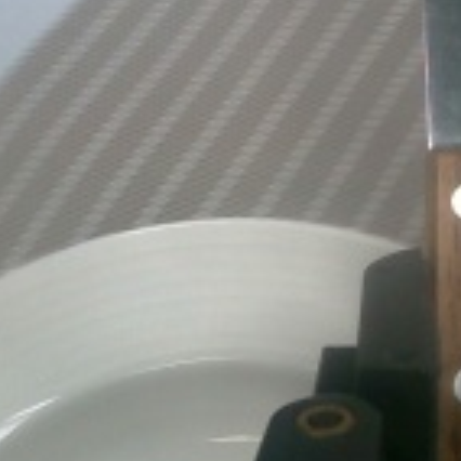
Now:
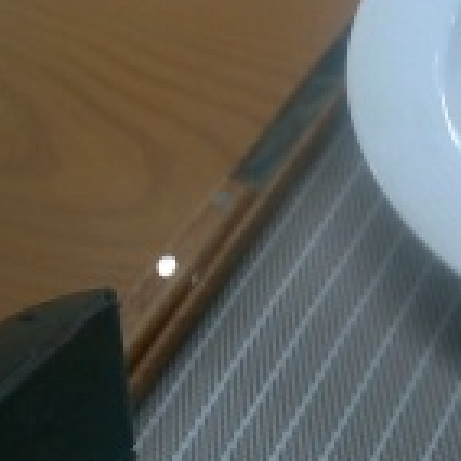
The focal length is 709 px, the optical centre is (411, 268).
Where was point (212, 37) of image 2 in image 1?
out of view
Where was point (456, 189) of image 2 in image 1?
out of view
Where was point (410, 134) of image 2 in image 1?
out of view
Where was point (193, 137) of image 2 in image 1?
out of view
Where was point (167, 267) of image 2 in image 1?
out of view
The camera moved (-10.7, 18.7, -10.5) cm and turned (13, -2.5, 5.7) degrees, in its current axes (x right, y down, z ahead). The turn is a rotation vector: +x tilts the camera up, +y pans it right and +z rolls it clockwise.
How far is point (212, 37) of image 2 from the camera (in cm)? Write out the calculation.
Same point in image 1: out of view, so can't triangulate
Depth by eye ≈ 27.6 cm
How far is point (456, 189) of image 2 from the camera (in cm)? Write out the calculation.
Same point in image 1: out of view, so can't triangulate
Depth by eye ≈ 19.4 cm
